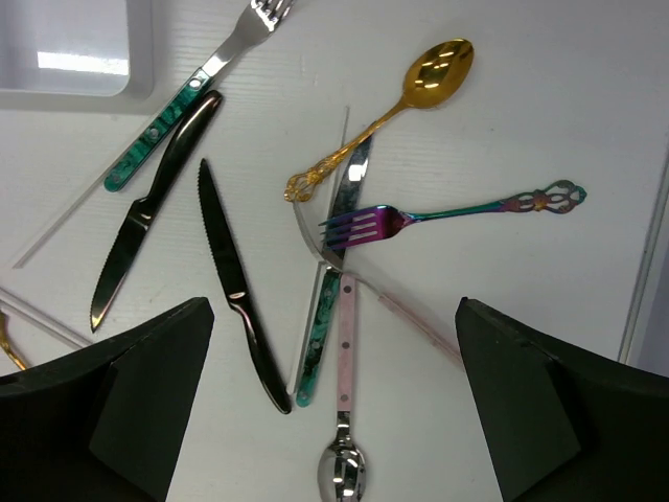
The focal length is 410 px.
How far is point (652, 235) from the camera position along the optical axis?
1.060 feet

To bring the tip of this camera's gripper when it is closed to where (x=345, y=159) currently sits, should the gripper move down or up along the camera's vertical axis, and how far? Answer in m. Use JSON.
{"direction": "up", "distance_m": 0.087}

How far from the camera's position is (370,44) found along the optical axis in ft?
0.952

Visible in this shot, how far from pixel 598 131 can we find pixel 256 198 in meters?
0.260

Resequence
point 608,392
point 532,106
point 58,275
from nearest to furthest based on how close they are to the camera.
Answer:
point 608,392
point 532,106
point 58,275

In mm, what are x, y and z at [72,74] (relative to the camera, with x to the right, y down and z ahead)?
(-185, -125, 291)

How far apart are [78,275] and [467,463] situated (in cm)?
36.7

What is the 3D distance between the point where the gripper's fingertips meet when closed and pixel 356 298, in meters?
0.184

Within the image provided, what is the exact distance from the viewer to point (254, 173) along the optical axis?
310mm

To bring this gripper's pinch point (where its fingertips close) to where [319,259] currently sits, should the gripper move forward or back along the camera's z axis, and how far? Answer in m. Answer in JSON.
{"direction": "forward", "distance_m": 0.174}

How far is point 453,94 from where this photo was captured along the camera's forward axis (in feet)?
0.932

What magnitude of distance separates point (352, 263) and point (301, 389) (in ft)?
0.377

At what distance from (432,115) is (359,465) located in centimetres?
29.4

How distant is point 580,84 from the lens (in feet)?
0.969

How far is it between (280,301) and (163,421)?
221mm

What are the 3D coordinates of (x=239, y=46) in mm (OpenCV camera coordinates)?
(-64, -143, 290)

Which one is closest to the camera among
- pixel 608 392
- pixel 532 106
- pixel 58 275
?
pixel 608 392

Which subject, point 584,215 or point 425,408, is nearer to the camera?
point 584,215

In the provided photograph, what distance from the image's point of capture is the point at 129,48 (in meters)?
0.261

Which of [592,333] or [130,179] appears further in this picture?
[592,333]

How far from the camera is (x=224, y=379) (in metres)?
0.346

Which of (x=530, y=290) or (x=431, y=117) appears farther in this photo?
(x=530, y=290)

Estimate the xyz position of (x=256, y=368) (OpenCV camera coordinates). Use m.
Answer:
(-0.061, 0.098, 0.339)

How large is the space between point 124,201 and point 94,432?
27.0 centimetres

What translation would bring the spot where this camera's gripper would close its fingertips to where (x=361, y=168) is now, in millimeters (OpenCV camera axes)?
(23, -81, 158)

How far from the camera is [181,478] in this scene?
366 millimetres

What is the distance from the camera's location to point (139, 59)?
27.3 cm
